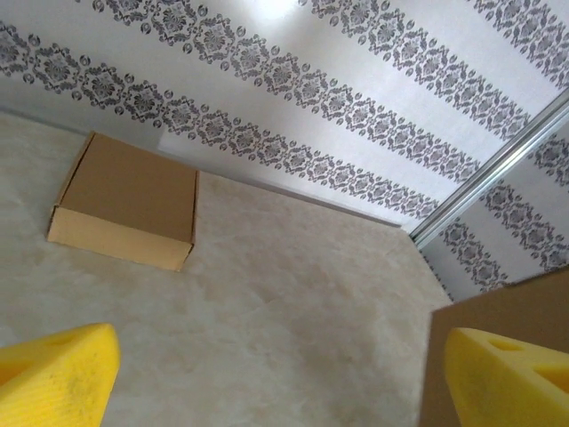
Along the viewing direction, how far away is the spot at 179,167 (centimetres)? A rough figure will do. 51 centimetres from the camera.
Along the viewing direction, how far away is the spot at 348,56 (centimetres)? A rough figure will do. 57 centimetres from the camera.
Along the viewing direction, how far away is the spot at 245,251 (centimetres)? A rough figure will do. 53 centimetres from the camera.
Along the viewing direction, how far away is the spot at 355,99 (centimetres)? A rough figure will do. 63 centimetres from the camera.
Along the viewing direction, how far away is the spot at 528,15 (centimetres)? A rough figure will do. 59 centimetres from the camera.
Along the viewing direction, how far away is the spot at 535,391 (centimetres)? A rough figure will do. 6 centimetres from the camera.
